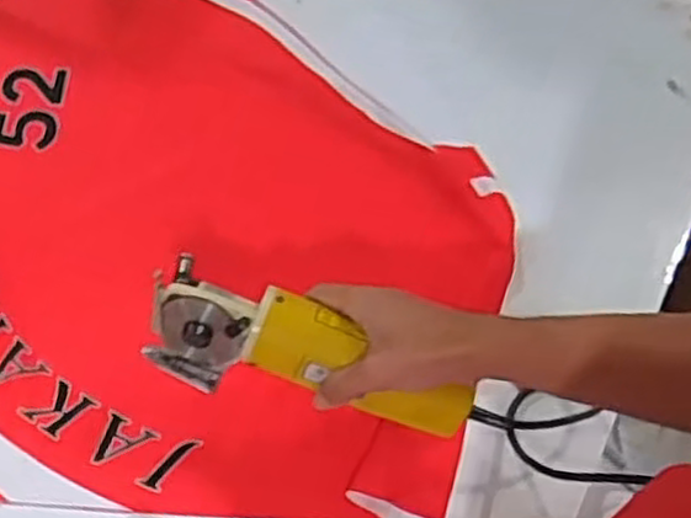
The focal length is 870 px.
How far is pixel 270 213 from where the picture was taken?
0.792 meters

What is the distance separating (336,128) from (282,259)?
5.58 inches

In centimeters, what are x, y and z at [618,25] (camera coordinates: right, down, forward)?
(24.8, -21.3, 92.0)

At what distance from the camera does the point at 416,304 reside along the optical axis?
0.622 metres

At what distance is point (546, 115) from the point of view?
0.907 meters

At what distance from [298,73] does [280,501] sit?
0.425 metres

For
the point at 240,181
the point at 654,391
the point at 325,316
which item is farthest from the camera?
the point at 240,181

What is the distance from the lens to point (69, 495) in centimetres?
64.1

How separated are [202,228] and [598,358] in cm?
36.3

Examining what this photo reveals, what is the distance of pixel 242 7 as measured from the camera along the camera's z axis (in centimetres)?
92.2

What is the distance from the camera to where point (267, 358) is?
24.88 inches

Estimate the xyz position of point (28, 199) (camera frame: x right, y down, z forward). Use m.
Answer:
(-0.294, -0.057, 0.794)

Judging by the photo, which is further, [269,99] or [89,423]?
[269,99]

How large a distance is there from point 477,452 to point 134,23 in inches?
21.97

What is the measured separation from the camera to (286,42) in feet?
2.965

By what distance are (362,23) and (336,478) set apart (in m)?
0.490

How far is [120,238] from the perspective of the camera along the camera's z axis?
77.8 centimetres

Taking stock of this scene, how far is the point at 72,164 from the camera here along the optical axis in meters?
0.820

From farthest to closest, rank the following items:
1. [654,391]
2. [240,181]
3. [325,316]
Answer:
[240,181] → [325,316] → [654,391]

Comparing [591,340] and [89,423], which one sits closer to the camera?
[591,340]

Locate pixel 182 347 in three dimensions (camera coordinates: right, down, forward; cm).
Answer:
(-12.0, 6.5, 63.8)

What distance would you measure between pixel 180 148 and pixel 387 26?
0.833ft
